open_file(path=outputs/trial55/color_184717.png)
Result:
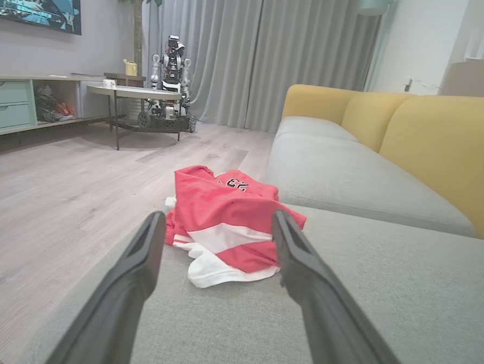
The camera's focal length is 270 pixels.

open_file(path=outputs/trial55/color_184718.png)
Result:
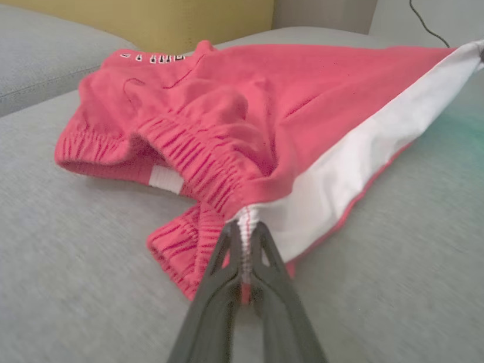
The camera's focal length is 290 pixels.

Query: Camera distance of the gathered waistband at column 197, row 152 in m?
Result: 0.13 m, roughly.
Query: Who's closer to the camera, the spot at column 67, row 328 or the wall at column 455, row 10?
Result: The spot at column 67, row 328 is the nearer one.
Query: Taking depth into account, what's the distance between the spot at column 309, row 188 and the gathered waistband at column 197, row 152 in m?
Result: roughly 0.07 m
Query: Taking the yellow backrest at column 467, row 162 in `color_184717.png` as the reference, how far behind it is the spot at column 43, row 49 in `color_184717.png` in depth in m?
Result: Close to 1.17 m.
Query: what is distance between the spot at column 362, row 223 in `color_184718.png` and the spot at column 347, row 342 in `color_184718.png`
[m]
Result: ~0.07 m
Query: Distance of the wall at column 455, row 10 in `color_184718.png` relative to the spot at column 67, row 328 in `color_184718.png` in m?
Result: Straight line: 0.92 m.
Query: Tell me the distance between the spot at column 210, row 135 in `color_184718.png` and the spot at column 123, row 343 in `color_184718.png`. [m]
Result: It's about 0.10 m.
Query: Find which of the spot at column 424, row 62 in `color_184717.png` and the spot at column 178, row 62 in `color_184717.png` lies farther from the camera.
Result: The spot at column 178, row 62 in `color_184717.png`, I'd say.
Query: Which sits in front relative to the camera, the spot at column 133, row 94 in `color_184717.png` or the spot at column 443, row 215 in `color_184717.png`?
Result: I'd say the spot at column 443, row 215 in `color_184717.png`.
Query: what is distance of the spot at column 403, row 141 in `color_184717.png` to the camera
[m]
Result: The depth is 1.38 m.
